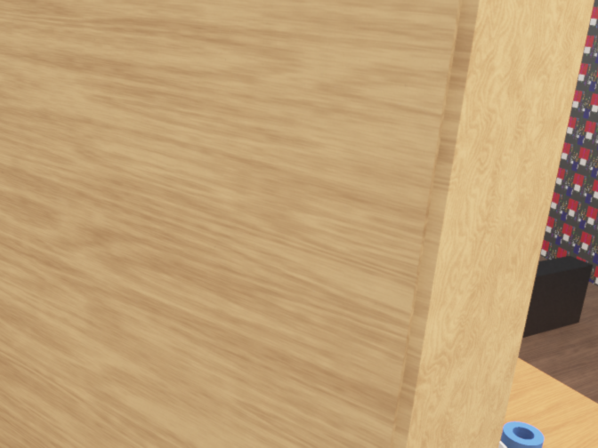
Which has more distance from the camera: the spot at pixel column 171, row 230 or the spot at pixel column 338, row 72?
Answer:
the spot at pixel column 171, row 230
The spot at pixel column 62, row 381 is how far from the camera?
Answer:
21.6 inches
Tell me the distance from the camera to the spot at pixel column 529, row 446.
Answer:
38.2 inches
